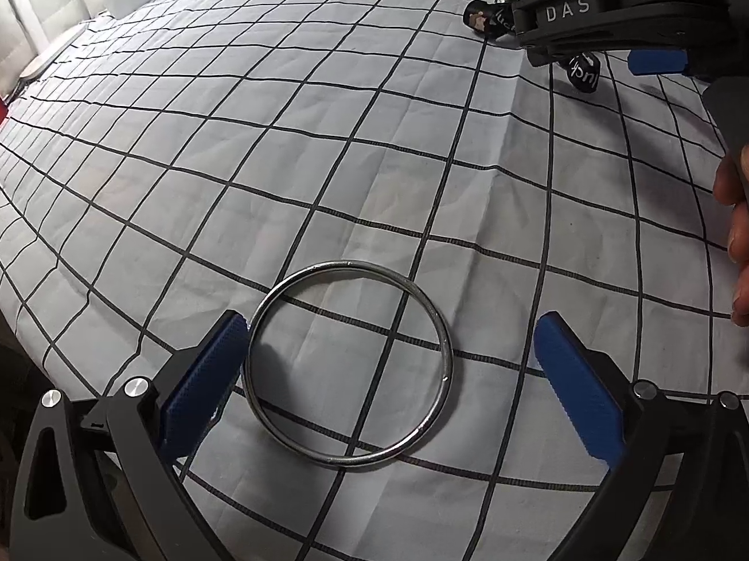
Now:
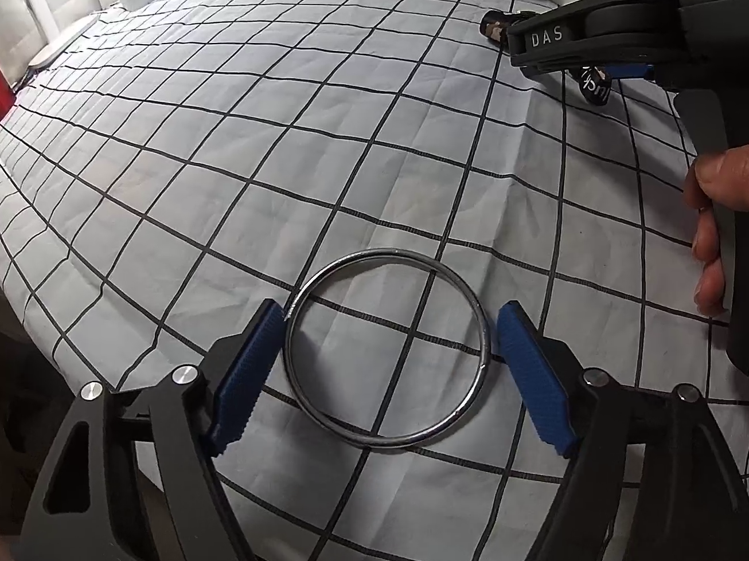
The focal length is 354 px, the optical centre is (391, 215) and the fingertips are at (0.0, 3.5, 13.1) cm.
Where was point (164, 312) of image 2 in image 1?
[146, 318]
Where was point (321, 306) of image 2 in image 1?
[298, 309]
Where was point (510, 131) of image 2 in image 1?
[495, 121]
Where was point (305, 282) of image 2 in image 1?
[273, 289]
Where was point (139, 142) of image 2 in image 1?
[124, 149]
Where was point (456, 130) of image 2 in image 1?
[438, 123]
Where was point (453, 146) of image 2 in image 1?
[434, 140]
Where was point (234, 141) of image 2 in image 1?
[215, 144]
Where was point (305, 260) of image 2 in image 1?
[282, 262]
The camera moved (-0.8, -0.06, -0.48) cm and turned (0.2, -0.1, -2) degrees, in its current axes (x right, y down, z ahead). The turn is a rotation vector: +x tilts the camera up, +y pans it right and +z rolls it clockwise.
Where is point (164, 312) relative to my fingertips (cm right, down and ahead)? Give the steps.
In image 1: (146, 318)
Lens distortion: too large to triangulate
Depth ≈ 12.0 cm
Right of the camera ≈ -9.4 cm
Down from the camera ≈ 4.0 cm
From the fingertips = (right, down, depth) - fingertips = (-9.4, 4.0, 12.0) - (0.0, 3.5, 13.1) = (-9.4, 0.5, -1.1) cm
Would closing now pinch that exact spot? no
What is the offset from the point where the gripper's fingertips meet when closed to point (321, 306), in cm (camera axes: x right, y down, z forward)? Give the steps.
In image 1: (298, 309)
Lens distortion: small
Corrected for the turn = (298, 309) rotated by (-0.2, 0.1, 2) degrees = (295, 307)
Disparity in x = 295 - 321 = -26 px
Pixels from centre = 295 - 391 = -96 px
Depth = (focal length × move right - pixels from centre × move ahead) / disparity = (354 × (-0.8) - (-96) × (-0.48)) / (-26) = (-283.2 - 46.08) / (-26) = -329.28 / (-26) = 12.7 cm
Right of the camera ≈ -2.6 cm
Down from the camera ≈ 3.4 cm
From the fingertips = (right, down, depth) - fingertips = (-2.6, 3.4, 12.7) - (0.0, 3.5, 13.1) = (-2.6, -0.1, -0.4) cm
Would closing now pinch that exact spot? maybe
